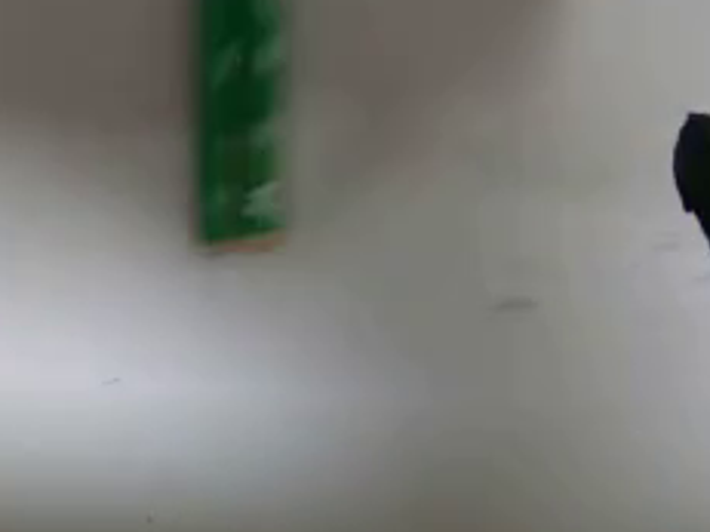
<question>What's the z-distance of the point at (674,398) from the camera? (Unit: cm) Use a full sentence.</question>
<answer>In this image, the depth of the point at (674,398) is roughly 20 centimeters.</answer>
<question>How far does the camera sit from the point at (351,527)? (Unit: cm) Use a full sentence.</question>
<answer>In camera coordinates, the point at (351,527) has a depth of 19 centimeters.</answer>
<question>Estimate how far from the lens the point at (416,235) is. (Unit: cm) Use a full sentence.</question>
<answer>The camera sees the point at (416,235) at a depth of 18 centimeters.</answer>
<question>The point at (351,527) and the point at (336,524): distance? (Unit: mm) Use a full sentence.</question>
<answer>The 3D distance between the point at (351,527) and the point at (336,524) comes to 3 millimeters.</answer>
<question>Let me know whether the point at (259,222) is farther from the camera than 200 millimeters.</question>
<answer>No.</answer>
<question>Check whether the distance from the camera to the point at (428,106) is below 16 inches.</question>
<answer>Yes.</answer>
